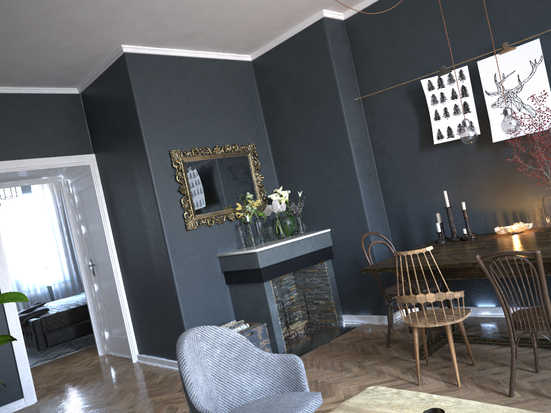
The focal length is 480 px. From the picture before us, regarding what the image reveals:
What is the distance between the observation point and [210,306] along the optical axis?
14.8 ft

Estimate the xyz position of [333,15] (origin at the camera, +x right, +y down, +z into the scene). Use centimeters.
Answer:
(55, -189, 454)

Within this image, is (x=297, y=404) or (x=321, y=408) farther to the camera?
(x=321, y=408)

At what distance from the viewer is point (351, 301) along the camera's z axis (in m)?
4.79

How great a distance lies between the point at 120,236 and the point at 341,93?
105 inches

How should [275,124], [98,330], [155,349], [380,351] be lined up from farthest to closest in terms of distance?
[98,330], [275,124], [155,349], [380,351]

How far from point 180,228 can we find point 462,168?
254 cm

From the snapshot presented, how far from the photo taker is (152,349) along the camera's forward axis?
4864mm

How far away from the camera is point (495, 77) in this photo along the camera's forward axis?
364 cm

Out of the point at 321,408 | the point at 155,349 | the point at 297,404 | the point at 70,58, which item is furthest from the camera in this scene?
the point at 155,349

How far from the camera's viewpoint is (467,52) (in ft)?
12.6

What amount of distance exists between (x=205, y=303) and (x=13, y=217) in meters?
5.91

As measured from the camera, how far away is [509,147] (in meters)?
3.74

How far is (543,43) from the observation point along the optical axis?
11.3 ft

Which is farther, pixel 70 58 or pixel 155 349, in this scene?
pixel 155 349

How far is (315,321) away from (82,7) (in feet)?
11.7

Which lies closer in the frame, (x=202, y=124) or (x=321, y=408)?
(x=321, y=408)

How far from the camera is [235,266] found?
14.6 ft

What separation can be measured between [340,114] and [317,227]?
119 centimetres

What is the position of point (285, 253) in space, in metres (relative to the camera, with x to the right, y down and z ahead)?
(0.10, 0.36, 4.41)

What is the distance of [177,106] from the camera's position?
458 cm

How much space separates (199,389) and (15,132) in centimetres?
376

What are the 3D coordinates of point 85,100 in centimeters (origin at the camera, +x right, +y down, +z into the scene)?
(-201, -121, 505)
